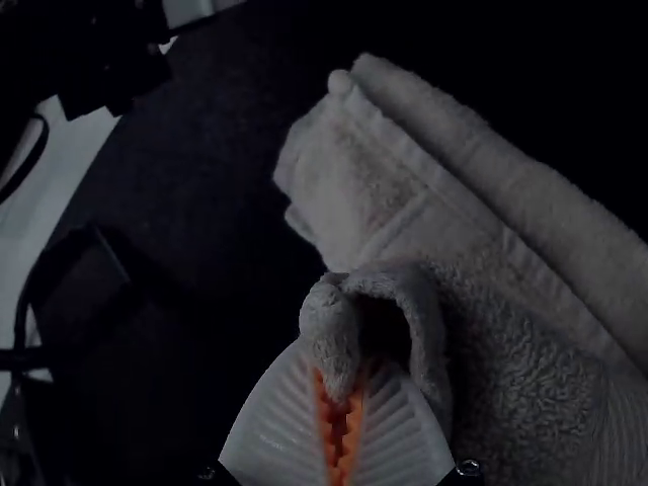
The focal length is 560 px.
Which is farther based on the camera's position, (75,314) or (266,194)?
(75,314)

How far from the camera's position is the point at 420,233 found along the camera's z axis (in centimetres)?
20.5

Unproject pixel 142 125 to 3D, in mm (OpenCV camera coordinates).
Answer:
(-145, -99, 399)

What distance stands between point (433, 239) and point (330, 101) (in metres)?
0.07

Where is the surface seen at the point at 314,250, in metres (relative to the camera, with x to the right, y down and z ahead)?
(-0.008, -0.001, 0.269)

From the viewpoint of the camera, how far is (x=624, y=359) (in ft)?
0.53

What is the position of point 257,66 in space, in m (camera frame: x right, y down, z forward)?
(-0.047, -0.118, 0.334)

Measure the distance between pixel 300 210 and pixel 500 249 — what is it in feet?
0.32

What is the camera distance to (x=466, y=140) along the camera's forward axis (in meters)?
0.21

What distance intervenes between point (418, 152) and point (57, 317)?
1.117ft

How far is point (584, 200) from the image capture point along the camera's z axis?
0.18 metres

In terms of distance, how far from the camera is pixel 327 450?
10.9 centimetres

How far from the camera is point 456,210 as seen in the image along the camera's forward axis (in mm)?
201

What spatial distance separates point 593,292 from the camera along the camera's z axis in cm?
17.5

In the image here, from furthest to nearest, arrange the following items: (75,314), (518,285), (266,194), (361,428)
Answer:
(75,314) > (266,194) > (518,285) > (361,428)

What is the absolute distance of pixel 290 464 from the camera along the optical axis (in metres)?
0.11

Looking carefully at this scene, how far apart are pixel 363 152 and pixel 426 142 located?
2.5 cm

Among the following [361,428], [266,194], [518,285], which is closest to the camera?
[361,428]

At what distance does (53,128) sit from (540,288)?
53.1cm

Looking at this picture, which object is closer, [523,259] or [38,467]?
[523,259]

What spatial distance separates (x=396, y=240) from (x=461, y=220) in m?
0.03

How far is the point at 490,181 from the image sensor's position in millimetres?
204

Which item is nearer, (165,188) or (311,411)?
(311,411)
